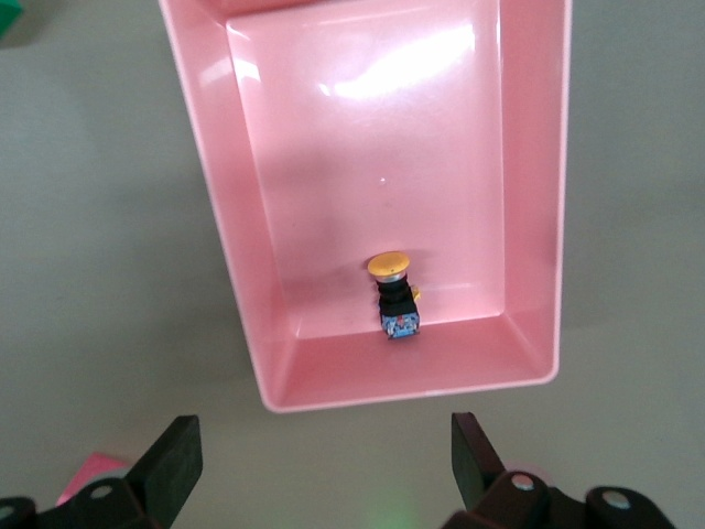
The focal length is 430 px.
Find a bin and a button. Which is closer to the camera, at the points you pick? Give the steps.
Bin: at (221, 222), depth ~ 29.7 cm
Button: at (394, 295), depth ~ 39.9 cm
Compare the depths: 29.7 < 39.9
Closer: bin
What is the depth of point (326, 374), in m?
0.389
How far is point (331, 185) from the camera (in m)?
0.387
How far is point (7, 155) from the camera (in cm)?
37.9
